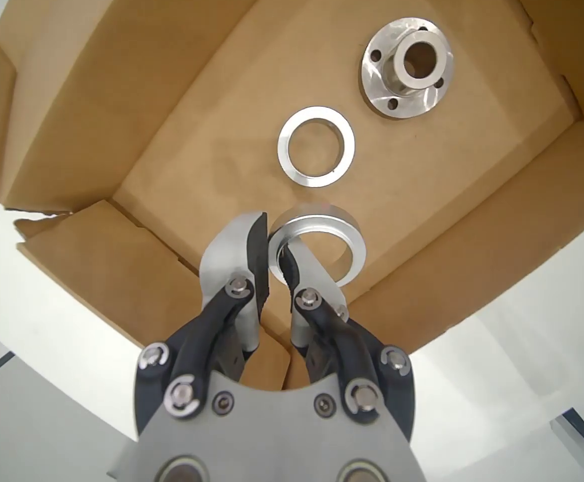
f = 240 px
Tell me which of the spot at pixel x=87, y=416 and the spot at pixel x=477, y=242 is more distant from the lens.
The spot at pixel x=87, y=416
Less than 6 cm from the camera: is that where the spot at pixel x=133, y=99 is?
No
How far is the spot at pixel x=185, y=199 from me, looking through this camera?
Approx. 17.8 cm
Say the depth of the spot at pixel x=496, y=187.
Approx. 17.3 cm
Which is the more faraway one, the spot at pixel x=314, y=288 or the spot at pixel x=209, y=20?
The spot at pixel x=209, y=20
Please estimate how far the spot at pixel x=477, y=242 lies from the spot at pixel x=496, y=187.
Approx. 4.7 cm
